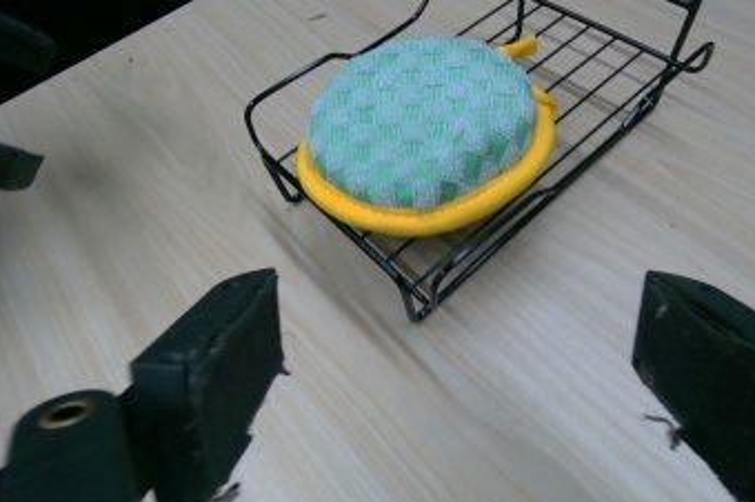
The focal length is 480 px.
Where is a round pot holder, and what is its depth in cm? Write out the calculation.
Location: (427, 147)
Endpoints: (305, 137), (554, 137)
Size in the image = 554 - 305 = 249 px
Real size ~ 11.4 cm
Distance = focal length * real size / size in the image = 480 * 11.4 / 249 = 22.0 cm
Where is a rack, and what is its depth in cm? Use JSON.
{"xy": [602, 72], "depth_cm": 30.7}
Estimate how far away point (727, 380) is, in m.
0.072
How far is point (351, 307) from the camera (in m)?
0.244
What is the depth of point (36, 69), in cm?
28.5
